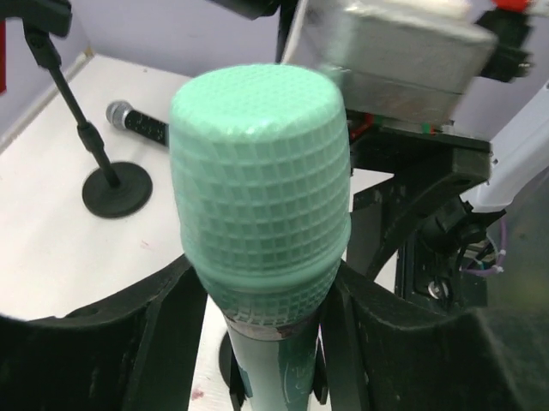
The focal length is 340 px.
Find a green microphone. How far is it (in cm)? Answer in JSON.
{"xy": [260, 137], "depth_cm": 5.8}
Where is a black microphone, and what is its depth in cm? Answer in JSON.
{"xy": [121, 113], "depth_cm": 59.8}
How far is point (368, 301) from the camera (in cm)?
8.3
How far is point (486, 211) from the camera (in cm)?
41.7
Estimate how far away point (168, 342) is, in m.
0.10
